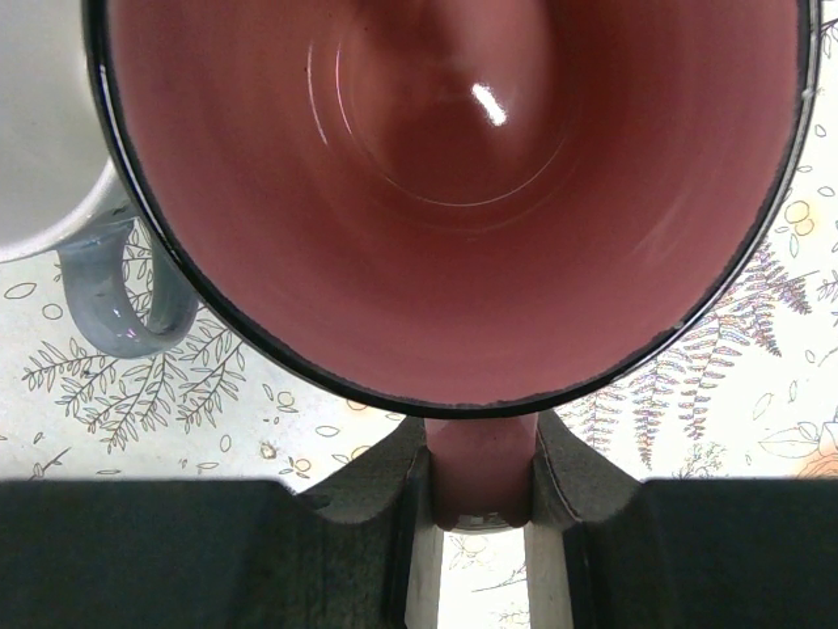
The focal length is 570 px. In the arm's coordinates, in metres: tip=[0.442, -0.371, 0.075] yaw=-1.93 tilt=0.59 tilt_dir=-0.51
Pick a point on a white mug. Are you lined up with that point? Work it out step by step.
White mug: at (33, 195)
Where the gripper would land: (488, 391)
Gap right in the image ≈ -0.099 m
Gap up in the image ≈ 0.051 m
Image right, in the arm's axes = (cos(yaw), sin(yaw)) = (cos(-1.93), sin(-1.93)) = (-0.352, -0.936)
Image up, in the arm's axes = (-sin(yaw), cos(yaw)) = (0.936, -0.352)
Move = gap right × image right + gap up × image up = -0.099 × (-0.352, -0.936) + 0.051 × (0.936, -0.352) = (0.083, 0.075) m
Target = tip + move = (0.442, -0.371) + (0.083, 0.075) = (0.525, -0.296) m
Distance to move = √(0.083² + 0.075²) = 0.112 m
Lined up (within 0.02 m)? 0.112 ≥ 0.02, so no
